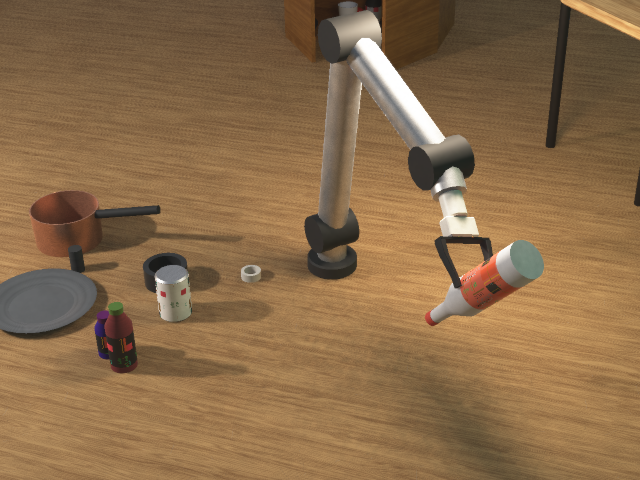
the spot at pixel (386, 15) z-depth (meters): 3.36
Euclidean distance the pot near (72, 211) to the bottle near (120, 340) (meters): 0.66
estimated depth of the plate near (44, 300) (meters): 2.39
